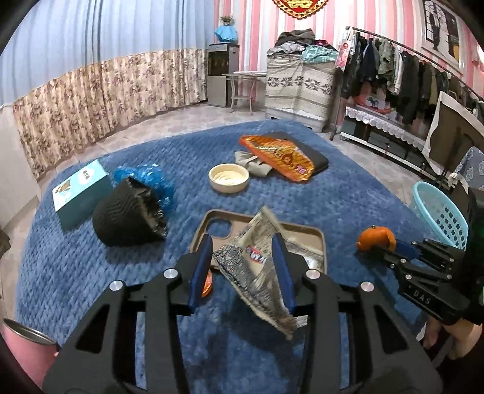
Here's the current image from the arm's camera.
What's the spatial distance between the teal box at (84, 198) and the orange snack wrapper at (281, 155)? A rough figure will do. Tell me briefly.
It's about 33 cm.
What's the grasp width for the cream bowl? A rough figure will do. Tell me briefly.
Probably around 6 cm.
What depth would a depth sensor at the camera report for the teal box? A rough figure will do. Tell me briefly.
Somewhere near 21 cm.
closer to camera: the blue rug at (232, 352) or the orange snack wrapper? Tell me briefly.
The blue rug, I think.
